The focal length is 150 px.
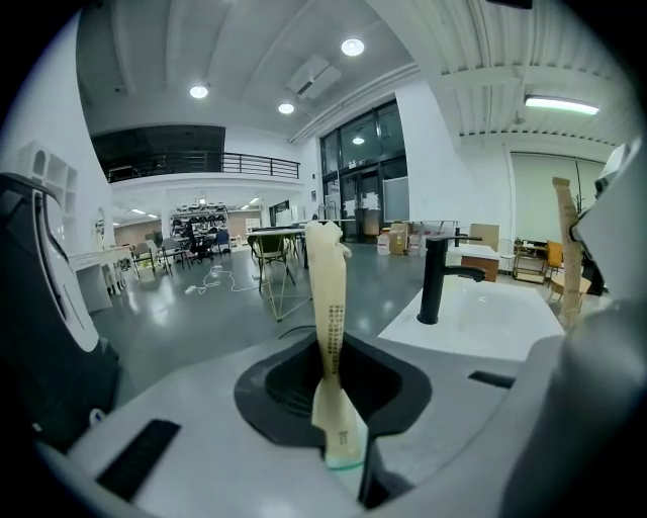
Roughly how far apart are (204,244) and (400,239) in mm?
5524

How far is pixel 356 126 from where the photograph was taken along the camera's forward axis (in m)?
4.443

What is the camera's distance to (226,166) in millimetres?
4643

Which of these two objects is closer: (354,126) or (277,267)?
(277,267)

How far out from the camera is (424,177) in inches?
121.35

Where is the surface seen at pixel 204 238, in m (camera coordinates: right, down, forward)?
(-3.925, -0.598, 4.231)

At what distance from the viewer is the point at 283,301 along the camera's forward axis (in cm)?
139.4

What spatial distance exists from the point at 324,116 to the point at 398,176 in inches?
138.99

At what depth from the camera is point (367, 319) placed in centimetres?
109.5

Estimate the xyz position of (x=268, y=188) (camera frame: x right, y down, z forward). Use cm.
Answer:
(-229.1, -275.9, 570.5)

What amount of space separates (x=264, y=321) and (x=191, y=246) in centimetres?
407.1

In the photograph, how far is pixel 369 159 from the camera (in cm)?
430.9

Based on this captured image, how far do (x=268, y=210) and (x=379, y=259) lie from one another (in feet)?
28.709

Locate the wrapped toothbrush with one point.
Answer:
(329, 305)

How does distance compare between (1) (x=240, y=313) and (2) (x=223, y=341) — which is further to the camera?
(1) (x=240, y=313)

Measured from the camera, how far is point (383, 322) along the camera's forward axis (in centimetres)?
103.3

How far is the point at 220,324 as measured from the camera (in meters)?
1.029

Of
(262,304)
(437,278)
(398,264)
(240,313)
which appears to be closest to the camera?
(437,278)
